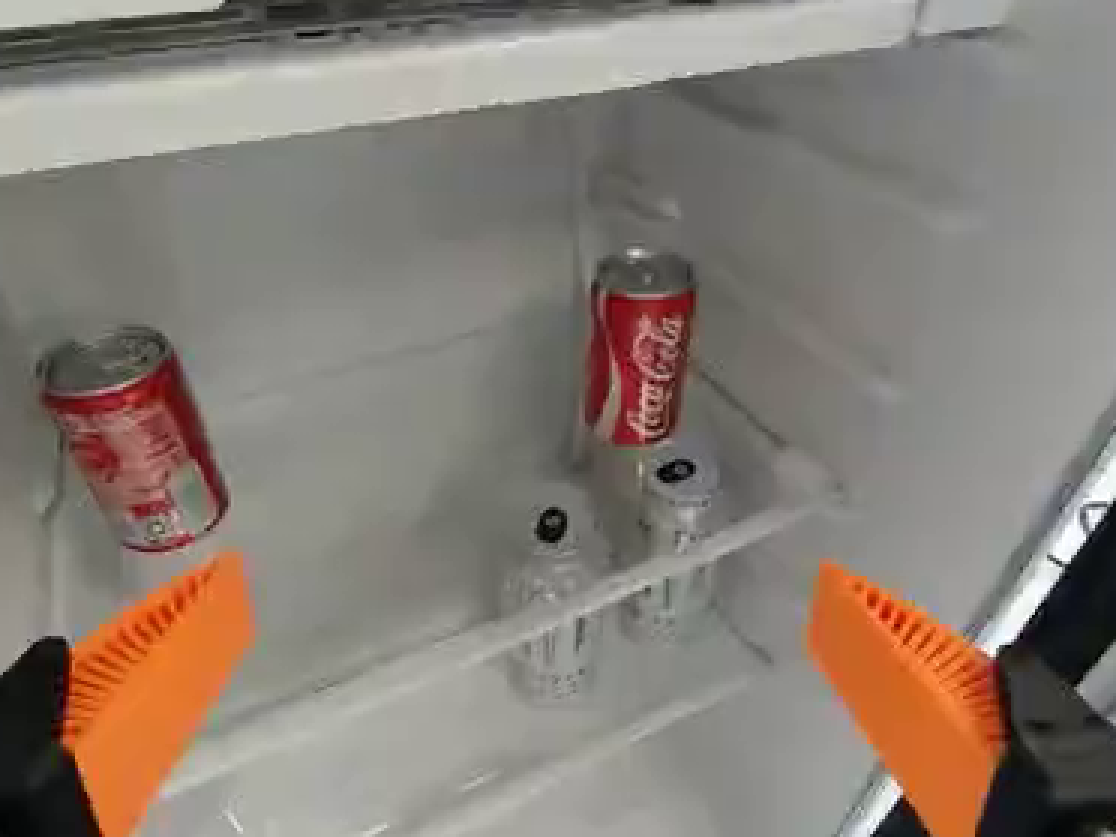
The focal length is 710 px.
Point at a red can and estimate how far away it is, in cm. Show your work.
Position in the image: (139, 448)
Endpoints: (93, 340), (178, 551)
Span in pixels = √((178 − 93)² + (551 − 340)²) = 227 px
Real span ≈ 11.0 cm
Distance from the camera = focal length × real span / span in pixels = 710 × 11.0 / 227 = 34.4 cm
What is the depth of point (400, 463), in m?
0.56
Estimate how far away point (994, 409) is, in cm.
30.1
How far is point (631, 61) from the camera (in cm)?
19.7
